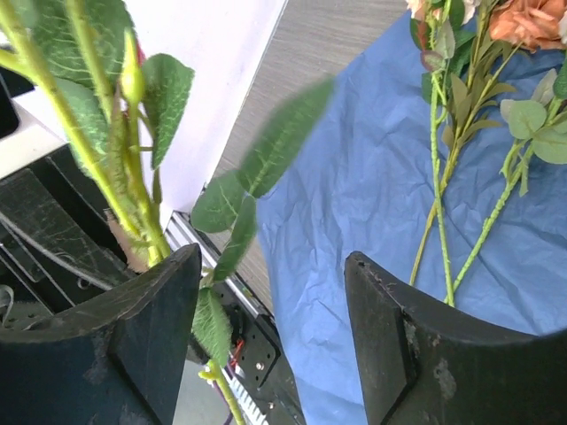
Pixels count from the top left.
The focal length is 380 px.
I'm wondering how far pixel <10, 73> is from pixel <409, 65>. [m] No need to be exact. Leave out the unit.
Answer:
0.40
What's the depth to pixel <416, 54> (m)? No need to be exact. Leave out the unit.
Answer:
0.44
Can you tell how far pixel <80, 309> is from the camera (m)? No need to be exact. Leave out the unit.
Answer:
0.09
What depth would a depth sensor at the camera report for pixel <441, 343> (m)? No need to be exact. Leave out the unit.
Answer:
0.06
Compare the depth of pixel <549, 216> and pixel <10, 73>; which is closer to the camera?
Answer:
pixel <10, 73>
